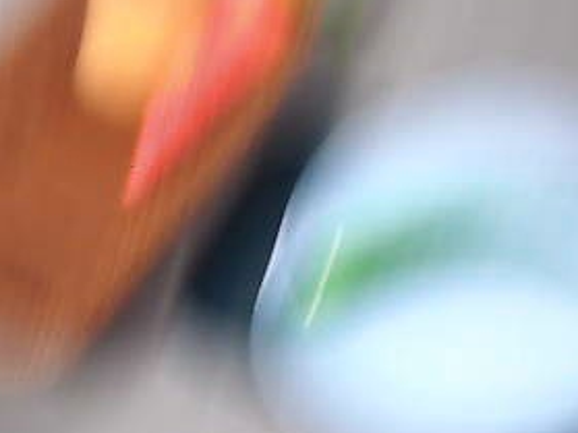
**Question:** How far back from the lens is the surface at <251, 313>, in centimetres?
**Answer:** 51.8 cm.

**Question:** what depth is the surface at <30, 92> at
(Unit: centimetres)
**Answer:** 61.1 cm.

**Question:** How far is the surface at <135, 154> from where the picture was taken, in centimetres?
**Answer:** 59.6 cm.

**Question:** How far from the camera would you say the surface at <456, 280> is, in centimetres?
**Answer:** 51.0 cm.

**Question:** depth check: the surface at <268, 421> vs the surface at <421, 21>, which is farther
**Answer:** The surface at <421, 21>.

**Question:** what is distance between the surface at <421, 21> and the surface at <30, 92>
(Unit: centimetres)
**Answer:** 26.1 cm.

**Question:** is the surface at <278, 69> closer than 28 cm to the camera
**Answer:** No.

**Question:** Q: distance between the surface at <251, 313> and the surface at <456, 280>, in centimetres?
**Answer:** 11.1 cm.

